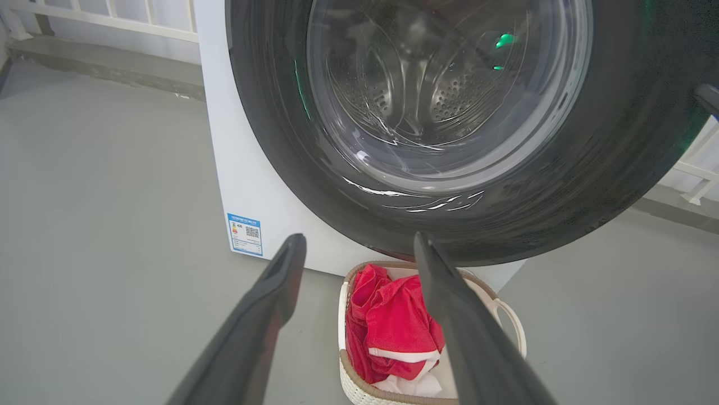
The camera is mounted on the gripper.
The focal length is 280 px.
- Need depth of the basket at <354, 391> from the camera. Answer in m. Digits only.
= 0.405
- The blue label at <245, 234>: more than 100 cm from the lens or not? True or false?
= false
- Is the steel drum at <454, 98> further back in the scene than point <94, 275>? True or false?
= false
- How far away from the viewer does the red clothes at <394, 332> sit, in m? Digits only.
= 0.468
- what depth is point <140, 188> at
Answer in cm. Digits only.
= 78.9
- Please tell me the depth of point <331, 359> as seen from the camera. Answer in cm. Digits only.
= 53.6
